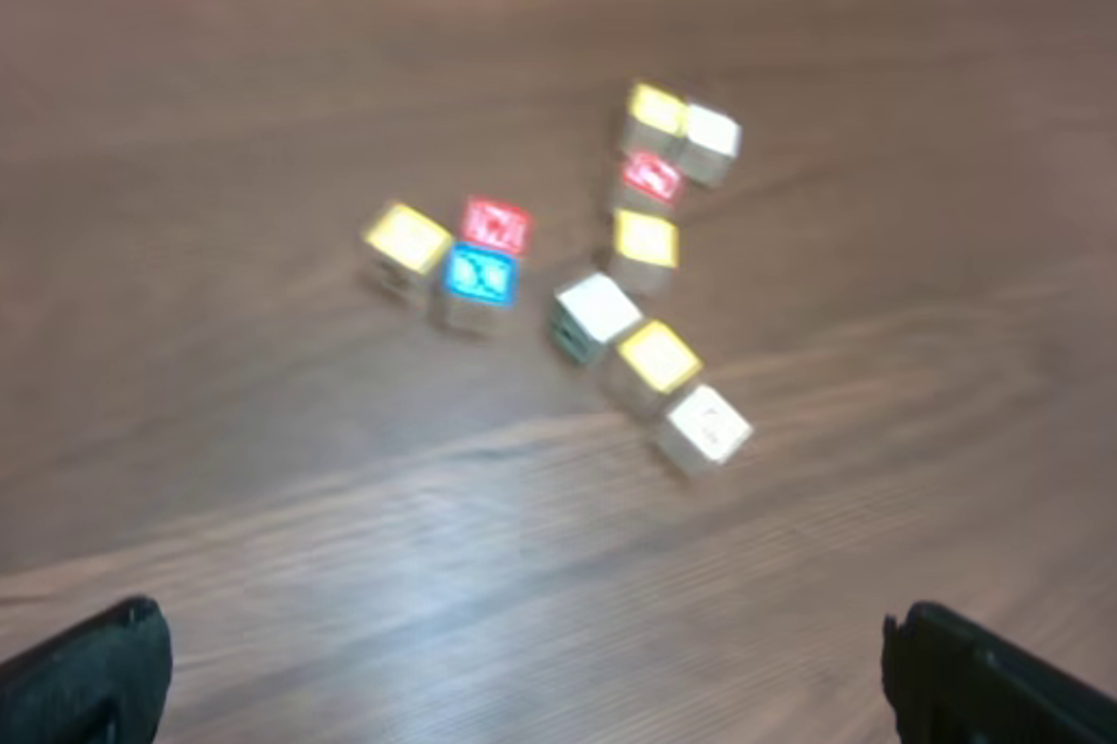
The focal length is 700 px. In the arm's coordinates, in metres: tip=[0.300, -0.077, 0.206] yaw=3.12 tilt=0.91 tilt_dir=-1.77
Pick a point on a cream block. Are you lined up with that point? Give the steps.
Cream block: at (594, 313)
Where the gripper would land, going straight down: (395, 687)
Gap right in the image ≈ 0.080 m
Gap up in the image ≈ 0.171 m
Image right, in the arm's axes = (cos(yaw), sin(yaw)) = (cos(3.12), sin(3.12)) = (-1.000, 0.022)
Image up, in the arm's axes = (-sin(yaw), cos(yaw)) = (-0.022, -1.000)
Move = gap right * image right + gap up * image up = 0.080 * (-1.000, 0.022) + 0.171 * (-0.022, -1.000) = (-0.084, -0.169) m
Target = tip + move = (0.300, -0.077) + (-0.084, -0.169) = (0.216, -0.246) m
Distance to move = sqrt((-0.084)^2 + (-0.169)^2) = 0.189 m
Lined up (within 0.02 m)? 0.189 >= 0.02, so no
